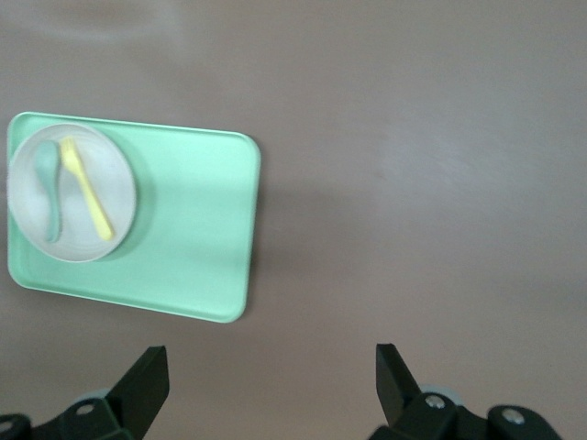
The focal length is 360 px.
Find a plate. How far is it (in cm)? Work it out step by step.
Pixel: (32, 179)
Endpoints: (72, 124), (72, 261)
Apparent size = 261 − 124 = 137 px
True size ≈ 19.7 cm
Distance from the camera = focal length × true size / apparent size = 360 × 19.7 / 137 = 51.8 cm
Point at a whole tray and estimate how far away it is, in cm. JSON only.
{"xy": [183, 238], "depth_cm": 50.5}
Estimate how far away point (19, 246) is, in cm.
53.6
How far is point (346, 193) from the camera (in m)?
0.467
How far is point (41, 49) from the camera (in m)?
0.507
